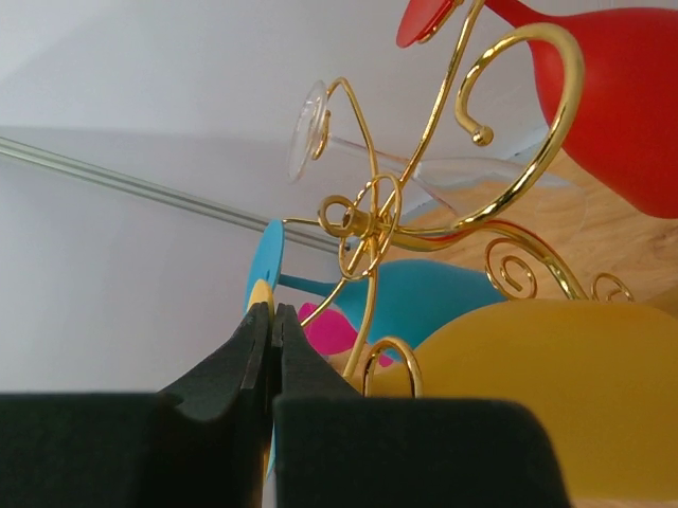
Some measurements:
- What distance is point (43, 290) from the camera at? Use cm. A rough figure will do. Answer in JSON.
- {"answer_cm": 88}
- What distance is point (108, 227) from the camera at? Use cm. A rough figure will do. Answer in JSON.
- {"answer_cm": 95}
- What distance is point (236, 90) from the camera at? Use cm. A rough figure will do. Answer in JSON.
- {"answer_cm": 63}
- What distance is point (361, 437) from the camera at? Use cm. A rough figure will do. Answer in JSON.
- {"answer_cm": 3}
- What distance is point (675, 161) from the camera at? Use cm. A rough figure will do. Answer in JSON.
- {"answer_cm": 22}
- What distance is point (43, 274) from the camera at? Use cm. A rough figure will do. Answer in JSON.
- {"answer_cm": 88}
